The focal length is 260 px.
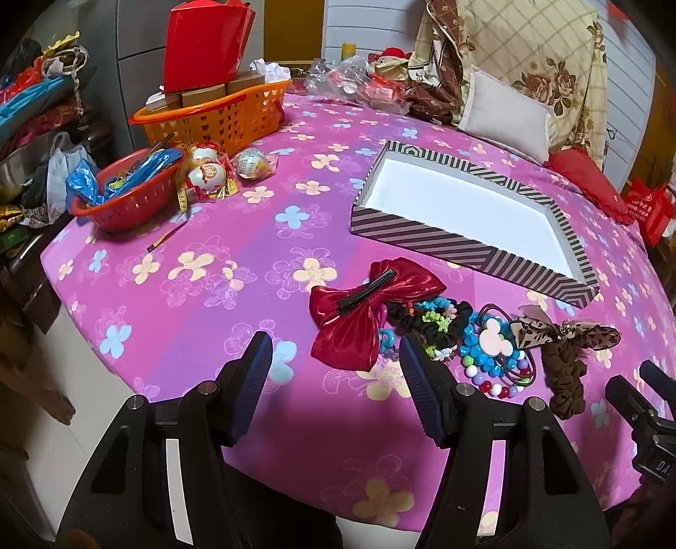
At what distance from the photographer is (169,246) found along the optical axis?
0.249m

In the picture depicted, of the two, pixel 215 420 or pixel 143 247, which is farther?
pixel 143 247

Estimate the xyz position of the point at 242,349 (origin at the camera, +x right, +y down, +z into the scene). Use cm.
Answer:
(-6.8, 5.5, 18.1)

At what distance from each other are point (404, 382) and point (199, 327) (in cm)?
16.4

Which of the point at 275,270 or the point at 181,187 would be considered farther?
the point at 181,187

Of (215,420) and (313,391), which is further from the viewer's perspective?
(313,391)

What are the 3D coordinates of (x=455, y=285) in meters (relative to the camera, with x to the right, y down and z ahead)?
(0.118, 0.009, 0.236)

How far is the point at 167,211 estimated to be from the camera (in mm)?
292

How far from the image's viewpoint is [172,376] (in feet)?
0.522

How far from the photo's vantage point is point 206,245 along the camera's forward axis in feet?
0.827

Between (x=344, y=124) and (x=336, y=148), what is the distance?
0.433ft

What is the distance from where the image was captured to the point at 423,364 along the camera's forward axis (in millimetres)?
92

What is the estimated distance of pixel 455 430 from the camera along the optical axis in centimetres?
6.2

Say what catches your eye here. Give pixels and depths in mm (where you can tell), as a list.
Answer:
- brown scrunchie [564,380]
- red satin bow clip [368,304]: 189 mm
- orange basket [211,114]: 300 mm
- empty striped box tray [465,245]: 231 mm
- red bowl [123,203]: 211 mm
- pink mouse charm [490,342]: 177 mm

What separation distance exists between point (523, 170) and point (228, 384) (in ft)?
2.231

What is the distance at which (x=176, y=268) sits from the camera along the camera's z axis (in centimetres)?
22.9

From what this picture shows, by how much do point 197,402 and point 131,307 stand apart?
198mm

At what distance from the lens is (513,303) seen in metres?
0.224
